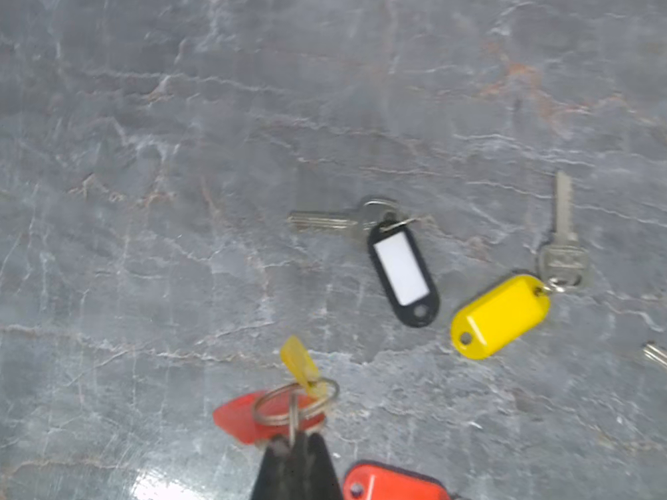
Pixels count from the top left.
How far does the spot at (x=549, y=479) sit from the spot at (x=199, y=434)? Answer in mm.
158 millimetres
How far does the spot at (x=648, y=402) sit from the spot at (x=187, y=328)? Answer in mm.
213 millimetres
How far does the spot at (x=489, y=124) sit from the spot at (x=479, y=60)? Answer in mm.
31 millimetres
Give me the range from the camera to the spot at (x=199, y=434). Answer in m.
0.205 metres
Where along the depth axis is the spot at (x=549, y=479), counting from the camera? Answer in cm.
22.1 centimetres
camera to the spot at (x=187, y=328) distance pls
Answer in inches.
8.1 inches
